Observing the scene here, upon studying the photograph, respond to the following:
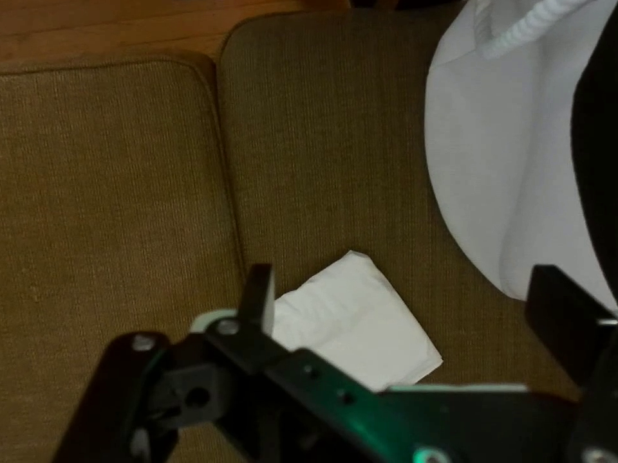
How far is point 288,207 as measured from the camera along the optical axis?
0.61 metres

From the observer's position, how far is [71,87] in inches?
23.07

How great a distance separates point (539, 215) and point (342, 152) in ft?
0.78

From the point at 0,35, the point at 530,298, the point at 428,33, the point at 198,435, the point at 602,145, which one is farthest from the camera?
the point at 0,35

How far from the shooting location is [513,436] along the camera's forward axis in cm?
8.4

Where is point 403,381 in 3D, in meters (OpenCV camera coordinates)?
(0.125, 0.197, 0.620)

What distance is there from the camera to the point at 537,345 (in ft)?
2.04

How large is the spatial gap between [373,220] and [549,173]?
0.21 meters

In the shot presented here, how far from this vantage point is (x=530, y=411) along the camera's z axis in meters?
0.09

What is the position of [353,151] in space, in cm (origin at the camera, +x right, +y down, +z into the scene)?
(5.6, -10.1, 59.5)

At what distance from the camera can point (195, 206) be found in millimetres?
603

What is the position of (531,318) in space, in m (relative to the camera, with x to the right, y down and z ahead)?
(0.075, 0.029, 0.159)

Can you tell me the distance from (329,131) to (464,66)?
17.3 cm

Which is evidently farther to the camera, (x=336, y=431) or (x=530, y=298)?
(x=530, y=298)

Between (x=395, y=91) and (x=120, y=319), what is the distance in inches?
18.00

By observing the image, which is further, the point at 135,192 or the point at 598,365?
the point at 135,192

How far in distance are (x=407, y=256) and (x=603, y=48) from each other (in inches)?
15.54

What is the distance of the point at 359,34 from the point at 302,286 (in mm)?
320

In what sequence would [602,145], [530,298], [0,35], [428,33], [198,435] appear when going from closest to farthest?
[530,298]
[602,145]
[428,33]
[198,435]
[0,35]

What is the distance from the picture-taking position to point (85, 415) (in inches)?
3.38

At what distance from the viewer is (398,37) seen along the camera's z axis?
0.58m

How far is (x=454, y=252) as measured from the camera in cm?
61.1

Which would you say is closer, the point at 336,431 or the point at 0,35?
the point at 336,431
